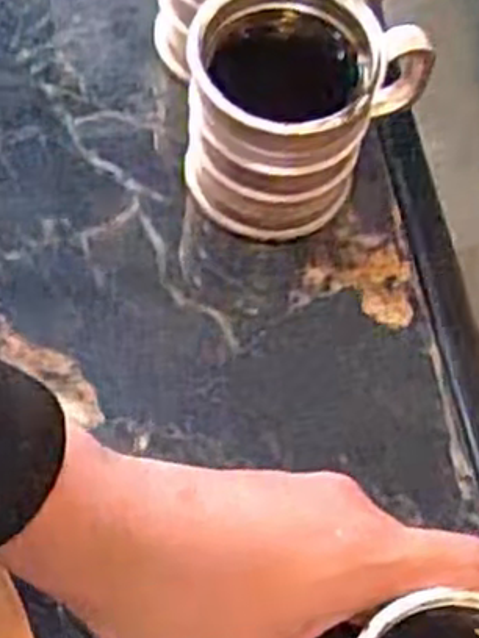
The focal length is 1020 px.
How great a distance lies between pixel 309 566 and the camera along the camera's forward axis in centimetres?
30.8

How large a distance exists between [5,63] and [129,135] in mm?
71

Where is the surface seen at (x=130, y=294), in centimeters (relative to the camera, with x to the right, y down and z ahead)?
(-4.7, -1.0, 43.9)

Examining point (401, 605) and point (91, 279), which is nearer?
point (401, 605)

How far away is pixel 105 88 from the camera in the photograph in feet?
1.588

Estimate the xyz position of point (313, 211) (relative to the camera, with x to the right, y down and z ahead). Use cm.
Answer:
(3.2, -4.6, 44.5)

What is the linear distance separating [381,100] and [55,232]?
0.153 metres

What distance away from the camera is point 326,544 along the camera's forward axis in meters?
0.313

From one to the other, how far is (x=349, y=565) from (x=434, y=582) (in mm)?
28

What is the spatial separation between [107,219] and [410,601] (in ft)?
0.728

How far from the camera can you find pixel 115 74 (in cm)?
48.8

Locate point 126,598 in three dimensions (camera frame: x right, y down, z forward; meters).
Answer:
(-0.033, 0.082, 0.298)

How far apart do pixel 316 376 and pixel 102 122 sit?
6.14 inches

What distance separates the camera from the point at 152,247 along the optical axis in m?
0.448

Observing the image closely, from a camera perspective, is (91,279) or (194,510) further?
(91,279)

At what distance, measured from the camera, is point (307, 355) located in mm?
436

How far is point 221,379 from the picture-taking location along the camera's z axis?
42.9cm

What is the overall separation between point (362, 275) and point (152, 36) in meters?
0.158

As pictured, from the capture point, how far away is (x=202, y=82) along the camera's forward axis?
388 millimetres

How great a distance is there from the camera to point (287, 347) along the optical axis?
17.23 inches
